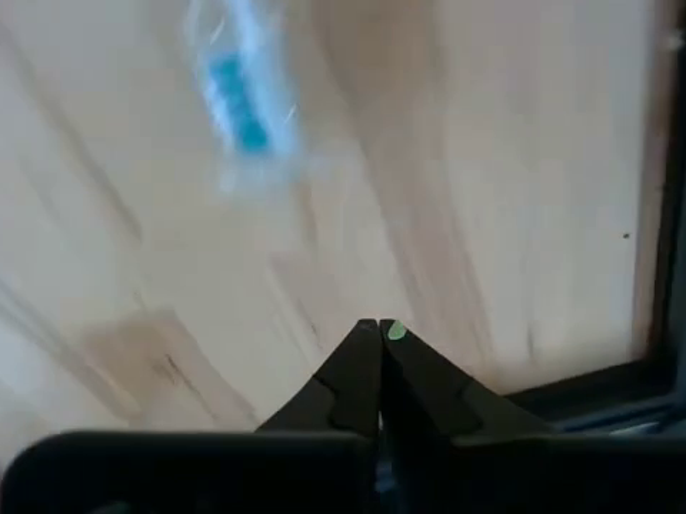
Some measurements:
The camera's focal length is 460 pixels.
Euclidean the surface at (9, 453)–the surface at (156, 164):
18 cm
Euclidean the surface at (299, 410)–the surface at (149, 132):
11 cm
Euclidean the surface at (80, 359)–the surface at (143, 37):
13 cm
